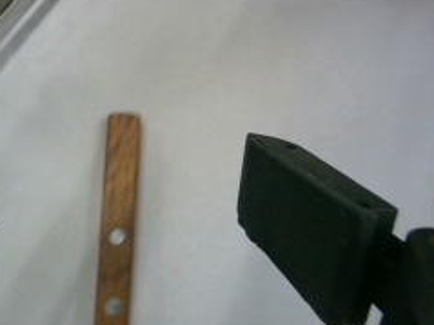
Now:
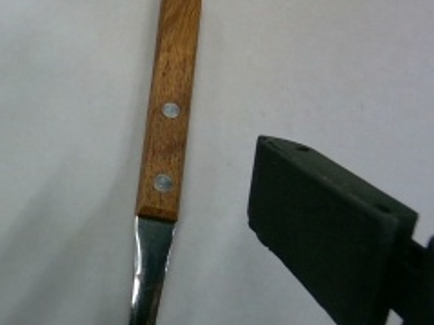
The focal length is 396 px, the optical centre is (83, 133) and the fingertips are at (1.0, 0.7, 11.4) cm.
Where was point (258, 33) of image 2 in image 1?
[193, 146]
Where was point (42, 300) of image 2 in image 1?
out of view
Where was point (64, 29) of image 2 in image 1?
[27, 162]
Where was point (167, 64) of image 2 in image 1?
[113, 192]
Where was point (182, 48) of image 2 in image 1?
[125, 175]
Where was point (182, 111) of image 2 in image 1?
[127, 235]
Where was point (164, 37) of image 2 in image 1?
[109, 166]
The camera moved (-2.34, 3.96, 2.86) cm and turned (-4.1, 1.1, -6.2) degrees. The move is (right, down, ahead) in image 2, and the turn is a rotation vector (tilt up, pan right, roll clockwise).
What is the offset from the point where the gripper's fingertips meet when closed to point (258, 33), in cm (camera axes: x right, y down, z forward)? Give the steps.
Match in image 1: (193, 146)
Lens distortion: small
Corrected for the turn = (193, 146) rotated by (4.1, -1.1, 6.2) degrees = (184, 129)
Parallax in y = 129 - 33 = 96 px
Pixels from centre = 129 - 133 = -4 px
Depth = (focal length * move down - pixels from centre * move ahead) / parallax = (396 * 3.96 - (-4) * 2.86) / 96 = (1568.16 - (-11.44)) / 96 = 1579.6 / 96 = 16.5 cm
Right of the camera = (x - centre x) * depth / focal length = (258 - 83) * 16.5 / 396 = 7.3 cm
Down from the camera = (y - centre y) * depth / focal length = (33 - 133) * 16.5 / 396 = -4.2 cm
Offset = (right, down, depth) - fingertips = (7.3, -4.2, 16.5) - (1.0, 0.7, 11.4) = (6.3, -4.9, 5.1) cm
Between the fingers? no
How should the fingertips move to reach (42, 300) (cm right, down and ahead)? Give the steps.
Match in image 1: out of view, so can't triangulate
Estimated depth ~ 12.1 cm
Right of the camera = (x - centre x) * depth / focal length = (42 - 83) * 12.1 / 396 = -1.3 cm
Down from the camera = (y - centre y) * depth / focal length = (300 - 133) * 12.1 / 396 = 5.1 cm
Offset = (right, down, depth) - fingertips = (-1.3, 5.1, 12.1) - (1.0, 0.7, 11.4) = (-2.3, 4.4, 0.7) cm
Between the fingers? no
